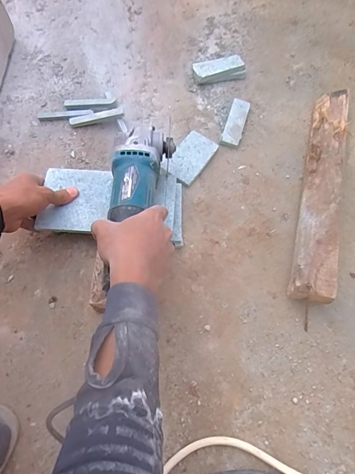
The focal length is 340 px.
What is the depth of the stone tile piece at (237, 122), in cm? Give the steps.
Endpoints: (243, 100), (228, 146)
Real size ≈ 8.8 cm
Size in pixels = √((243 - 228)² + (146 - 100)²) = 48 px
Distance from the camera = focal length × real size / size in pixels = 340 × 8.8 / 48 = 62.3 cm
